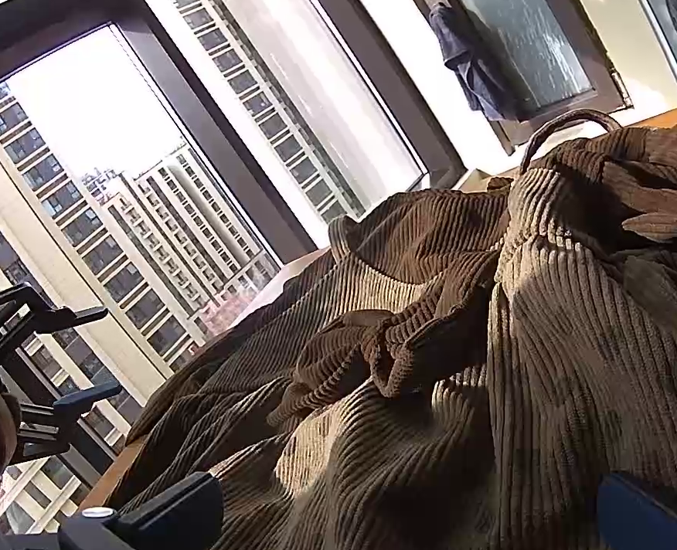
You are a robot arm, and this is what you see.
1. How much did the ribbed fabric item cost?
The photo doesn't show its price, so I can't tell.
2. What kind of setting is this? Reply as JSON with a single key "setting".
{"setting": "indoors, beside large windows"}
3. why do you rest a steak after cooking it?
So it keeps more of its juices
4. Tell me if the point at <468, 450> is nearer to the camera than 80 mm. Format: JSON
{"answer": false}
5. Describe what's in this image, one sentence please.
A tilted wrist-camera view shows a crumpled brown ribbed garment in sunlight, with windows and tall buildings behind it and dark gripper parts at the edges.
